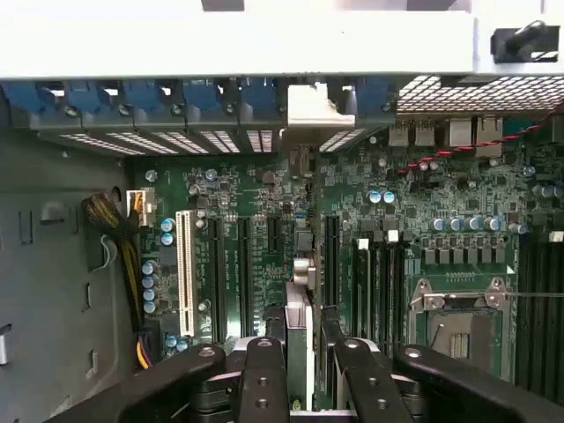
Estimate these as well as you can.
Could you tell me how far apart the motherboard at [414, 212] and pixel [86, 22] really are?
220mm
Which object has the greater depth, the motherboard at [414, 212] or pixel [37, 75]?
the motherboard at [414, 212]
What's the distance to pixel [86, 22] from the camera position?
91mm
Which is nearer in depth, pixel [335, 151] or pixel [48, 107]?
pixel [48, 107]
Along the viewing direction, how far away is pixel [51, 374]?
158mm
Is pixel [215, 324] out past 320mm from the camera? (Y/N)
N
